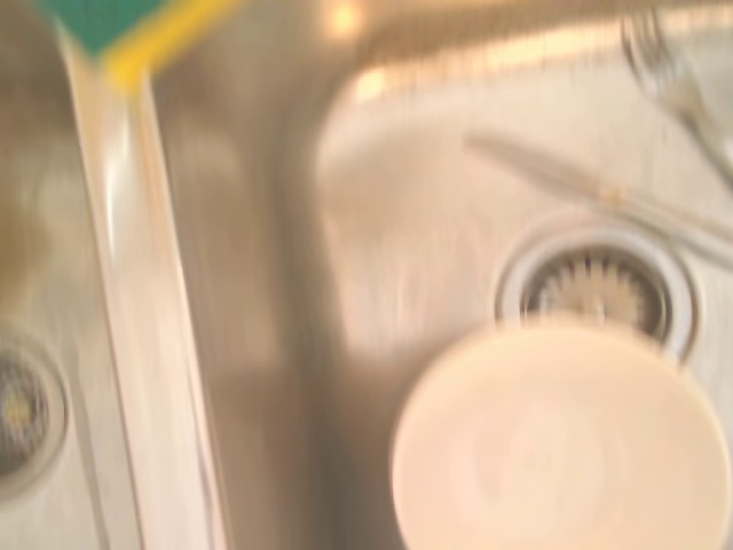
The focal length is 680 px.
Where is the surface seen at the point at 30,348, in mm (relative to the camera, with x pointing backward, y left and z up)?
(-456, 228, -46)

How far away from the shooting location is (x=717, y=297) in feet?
1.40

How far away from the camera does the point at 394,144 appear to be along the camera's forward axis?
0.45 metres

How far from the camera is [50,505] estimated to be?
45.1cm

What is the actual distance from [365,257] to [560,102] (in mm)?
157

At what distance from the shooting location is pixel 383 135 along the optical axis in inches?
17.53

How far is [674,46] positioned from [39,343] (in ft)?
1.47

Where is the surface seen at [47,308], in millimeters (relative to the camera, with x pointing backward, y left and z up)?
(-455, 216, -20)

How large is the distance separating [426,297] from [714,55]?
0.23 meters

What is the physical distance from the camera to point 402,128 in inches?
17.50

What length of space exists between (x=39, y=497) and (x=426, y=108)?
0.36 metres

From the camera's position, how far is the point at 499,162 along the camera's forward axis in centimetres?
43.9

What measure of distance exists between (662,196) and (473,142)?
4.79 inches

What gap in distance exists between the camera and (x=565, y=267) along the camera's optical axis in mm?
435

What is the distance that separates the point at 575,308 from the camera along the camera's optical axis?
0.43 m

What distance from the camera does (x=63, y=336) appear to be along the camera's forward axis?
0.45 meters

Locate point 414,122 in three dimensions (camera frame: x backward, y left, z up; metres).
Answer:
(-0.444, -0.024, 0.101)

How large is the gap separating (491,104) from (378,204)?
96 millimetres
